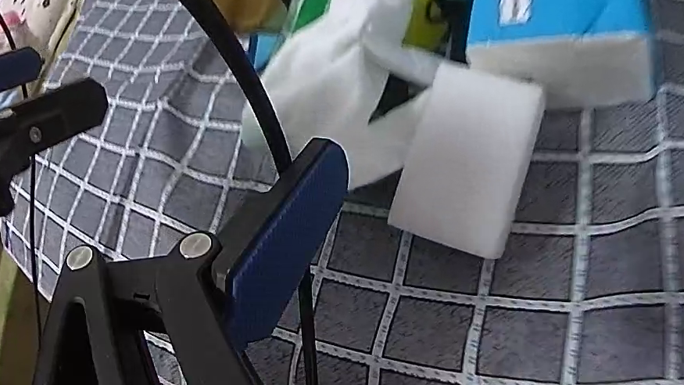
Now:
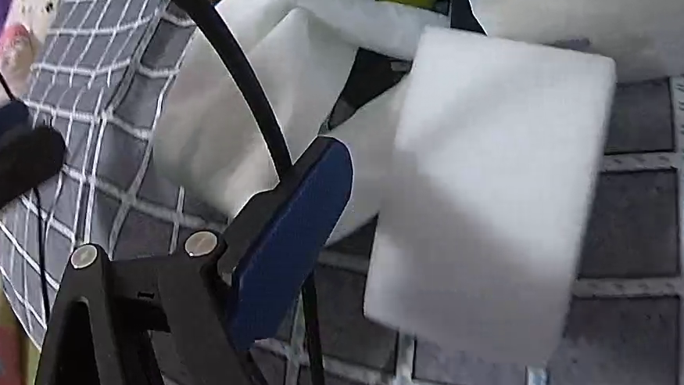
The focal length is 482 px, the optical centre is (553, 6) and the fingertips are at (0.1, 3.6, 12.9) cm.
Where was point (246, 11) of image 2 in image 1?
[322, 43]
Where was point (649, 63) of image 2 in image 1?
[571, 98]
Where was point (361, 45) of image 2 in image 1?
[392, 73]
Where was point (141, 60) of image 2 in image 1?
[193, 66]
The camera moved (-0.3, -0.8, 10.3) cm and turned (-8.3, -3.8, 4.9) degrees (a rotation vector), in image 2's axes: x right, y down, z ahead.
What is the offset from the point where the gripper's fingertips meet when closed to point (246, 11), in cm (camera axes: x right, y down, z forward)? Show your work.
In image 1: (322, 43)
Lens distortion: too large to triangulate
Estimated depth ≈ 13.5 cm
Right of the camera ≈ -10.0 cm
Down from the camera ≈ 0.2 cm
From the fingertips = (right, down, depth) − fingertips = (-10.0, 0.2, 13.5) − (0.1, 3.6, 12.9) = (-10.1, -3.4, 0.6) cm
Would closing now pinch that exact spot? no
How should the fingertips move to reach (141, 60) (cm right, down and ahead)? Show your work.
In image 1: (193, 66)
Lens distortion: too large to triangulate
Estimated depth ≈ 20.9 cm
Right of the camera ≈ -24.8 cm
Down from the camera ≈ 3.3 cm
From the fingertips = (right, down, depth) − fingertips = (-24.8, 3.3, 20.9) − (0.1, 3.6, 12.9) = (-24.9, -0.3, 8.0) cm
Would closing now pinch that exact spot? no
